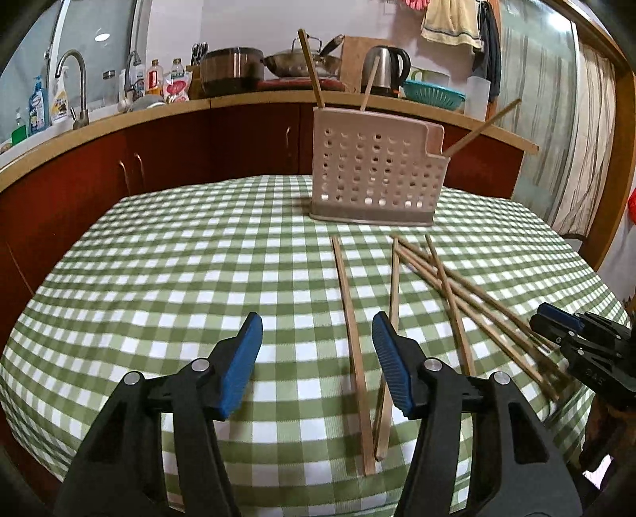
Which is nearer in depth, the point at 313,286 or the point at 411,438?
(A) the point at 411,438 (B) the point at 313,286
A
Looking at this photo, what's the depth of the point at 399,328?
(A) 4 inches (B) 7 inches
B
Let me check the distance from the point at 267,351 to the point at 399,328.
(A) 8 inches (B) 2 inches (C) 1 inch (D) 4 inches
D
